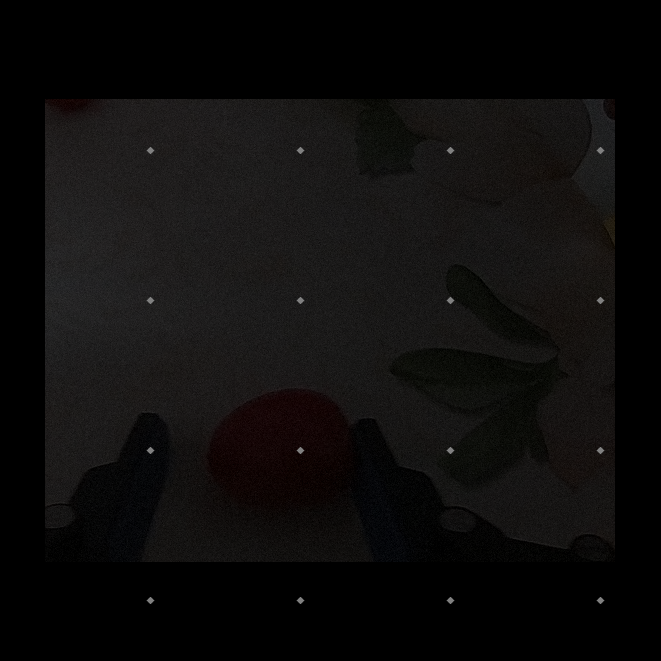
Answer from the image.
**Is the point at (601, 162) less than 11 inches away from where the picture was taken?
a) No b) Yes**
a

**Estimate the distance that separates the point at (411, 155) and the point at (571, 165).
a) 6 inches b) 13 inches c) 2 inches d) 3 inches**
d

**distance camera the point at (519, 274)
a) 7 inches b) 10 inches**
a

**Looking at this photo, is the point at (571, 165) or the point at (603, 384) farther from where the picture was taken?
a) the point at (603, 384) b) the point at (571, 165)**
b

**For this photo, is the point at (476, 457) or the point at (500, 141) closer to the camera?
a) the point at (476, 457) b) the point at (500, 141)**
a

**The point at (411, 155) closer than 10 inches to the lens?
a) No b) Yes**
b

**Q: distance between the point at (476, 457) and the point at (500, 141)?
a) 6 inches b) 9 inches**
a

